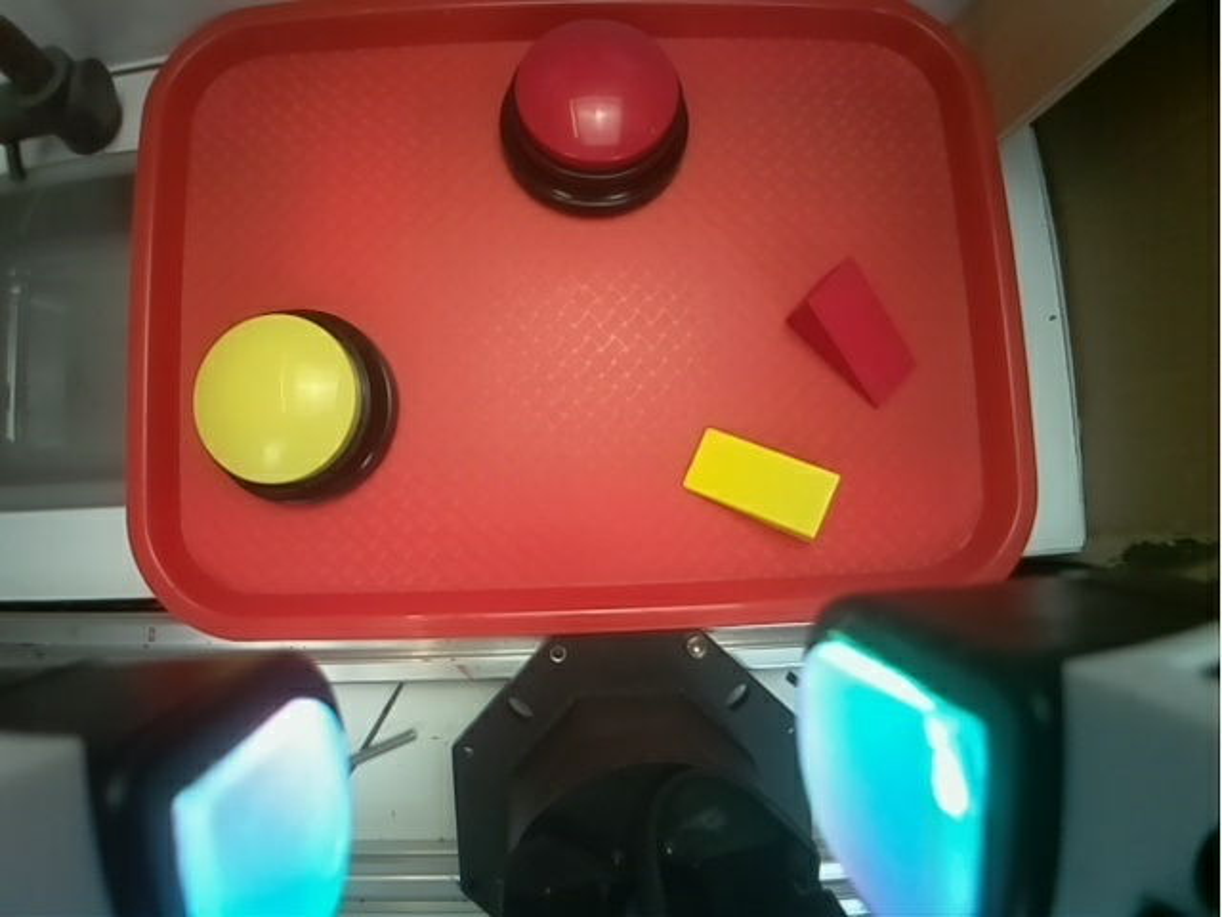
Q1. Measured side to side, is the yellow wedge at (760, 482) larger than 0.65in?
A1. yes

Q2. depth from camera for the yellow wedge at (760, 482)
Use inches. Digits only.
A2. 10.9

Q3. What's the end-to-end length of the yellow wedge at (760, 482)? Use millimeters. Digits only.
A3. 61

